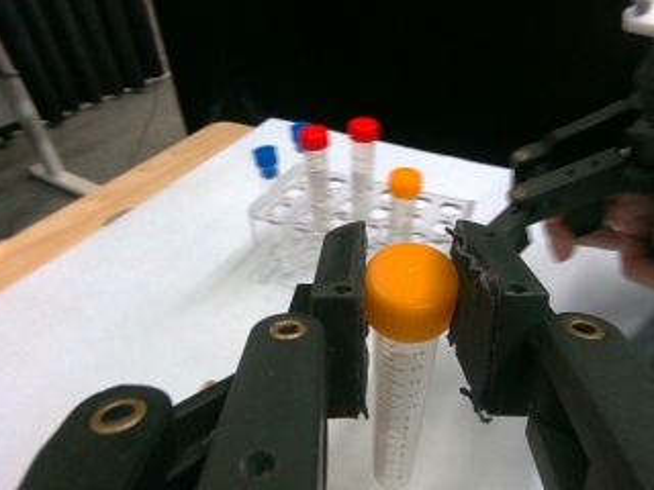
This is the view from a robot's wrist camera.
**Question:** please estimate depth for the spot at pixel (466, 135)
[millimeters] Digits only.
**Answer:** 985

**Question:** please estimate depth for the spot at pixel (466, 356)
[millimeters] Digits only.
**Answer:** 87

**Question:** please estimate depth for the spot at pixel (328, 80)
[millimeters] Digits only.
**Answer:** 1162

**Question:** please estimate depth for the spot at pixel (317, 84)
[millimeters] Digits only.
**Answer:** 1211

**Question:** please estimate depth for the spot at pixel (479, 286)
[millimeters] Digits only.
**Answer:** 81

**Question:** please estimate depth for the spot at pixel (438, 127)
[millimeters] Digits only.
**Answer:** 1017

